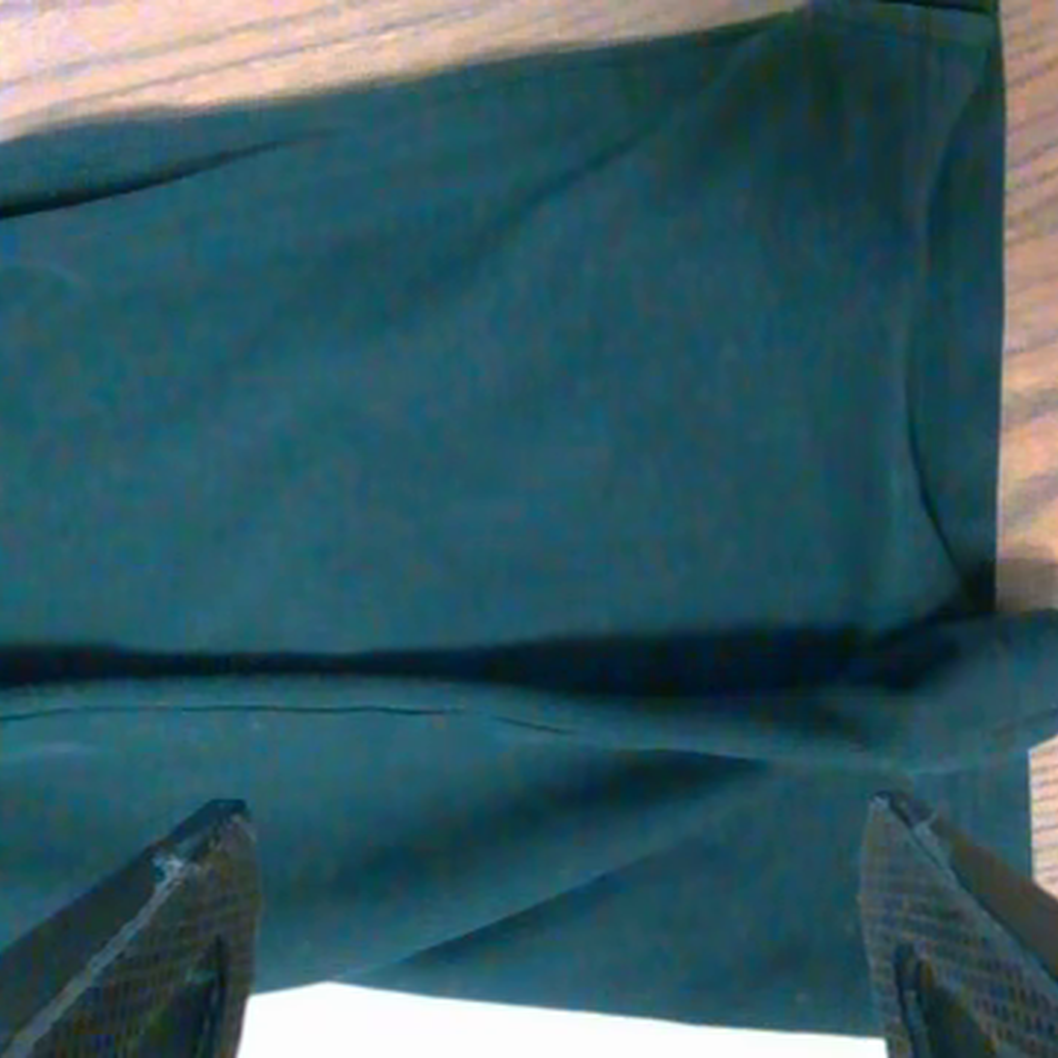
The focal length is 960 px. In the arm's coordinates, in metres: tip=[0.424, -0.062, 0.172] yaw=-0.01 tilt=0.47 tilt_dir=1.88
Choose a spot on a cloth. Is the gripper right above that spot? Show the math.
Cloth: at (357, 383)
Spot straight below the gripper: (653, 656)
Gap right in the picture ≈ -0.089 m
Gap up in the picture ≈ 0.079 m
Picture right, in the arm's axes = (cos(yaw), sin(yaw)) = (cos(-0.01), sin(-0.01)) = (1.000, -0.010)
Picture up, in the arm's axes = (-sin(yaw), cos(yaw)) = (0.010, 1.000)
Move = gap right · picture right + gap up · picture up = -0.089 · (1.000, -0.010) + 0.079 · (0.010, 1.000) = (-0.088, 0.080) m
Goal = tip + move = (0.424, -0.062) + (-0.088, 0.080) = (0.336, 0.018) m
Distance to move = √((-0.088)² + 0.080²) = 0.119 m
Lined up (within 0.02 m)? 0.119 ≥ 0.02, so no
